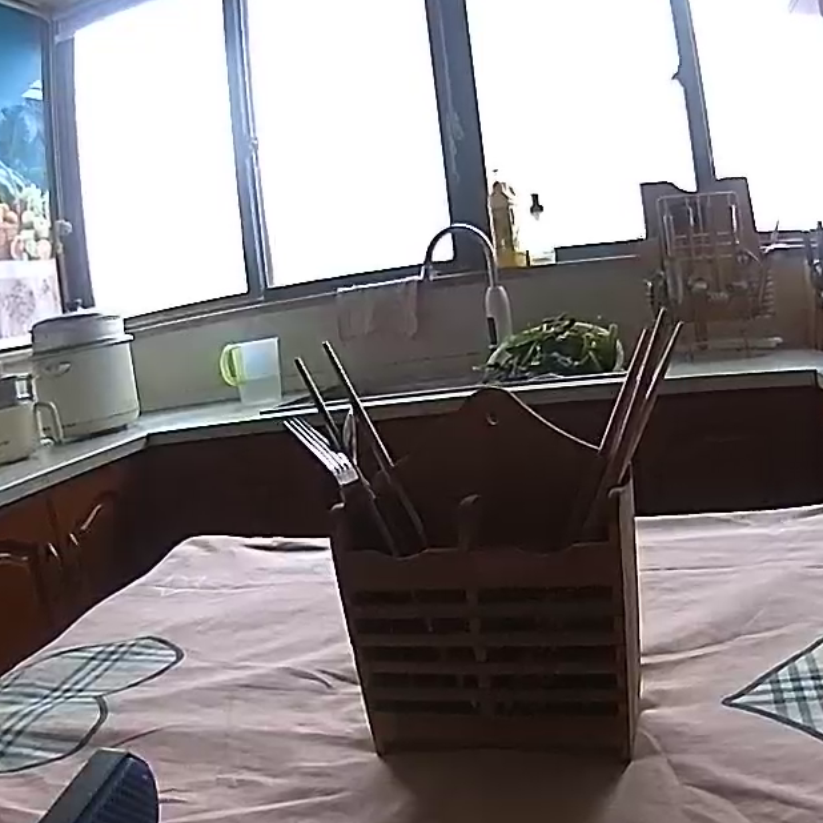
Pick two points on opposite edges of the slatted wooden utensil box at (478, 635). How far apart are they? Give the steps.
Real size ≈ 14.8 cm
Edges: (353, 646), (638, 622)
Apparent size = √((638 − 353)² + (646 − 622)²) = 286 px
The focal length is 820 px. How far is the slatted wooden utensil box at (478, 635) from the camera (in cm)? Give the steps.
Distance from the camera = focal length × real size / apparent size = 820 × 14.8 / 286 = 42.4 cm
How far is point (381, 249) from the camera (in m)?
2.300
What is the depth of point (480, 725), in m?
0.422
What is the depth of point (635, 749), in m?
0.411
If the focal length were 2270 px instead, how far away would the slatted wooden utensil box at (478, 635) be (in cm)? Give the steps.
Distance from the camera = focal length × real size / apparent size = 2270 × 14.8 / 286 = 117.5 cm
